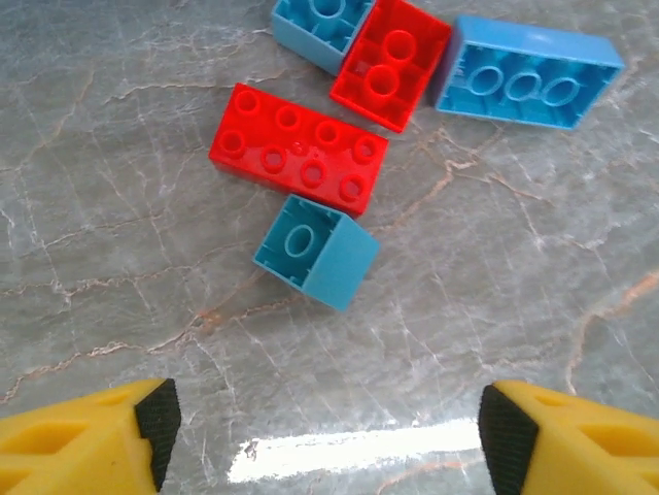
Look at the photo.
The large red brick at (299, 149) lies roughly 95mm from the fingertips.
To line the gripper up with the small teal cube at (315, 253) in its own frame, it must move 5mm up.
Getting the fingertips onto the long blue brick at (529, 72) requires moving 76mm right, 66mm up and 101mm forward.
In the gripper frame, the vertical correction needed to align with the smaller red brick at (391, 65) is 68mm up.
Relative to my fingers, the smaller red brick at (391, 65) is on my right.
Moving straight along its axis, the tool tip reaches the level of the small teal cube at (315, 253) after 66mm.
